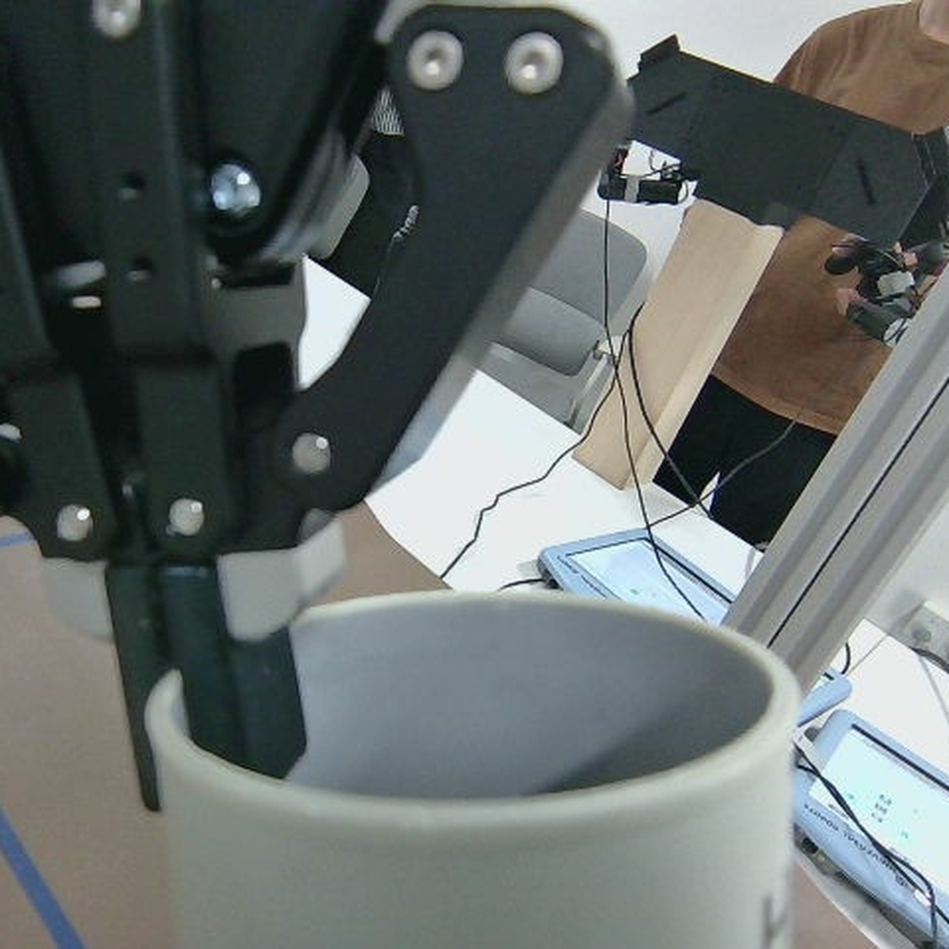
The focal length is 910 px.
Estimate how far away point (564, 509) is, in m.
1.195
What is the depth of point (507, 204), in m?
0.102
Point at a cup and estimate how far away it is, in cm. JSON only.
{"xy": [534, 770], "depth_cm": 16.8}
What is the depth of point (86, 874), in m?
0.438
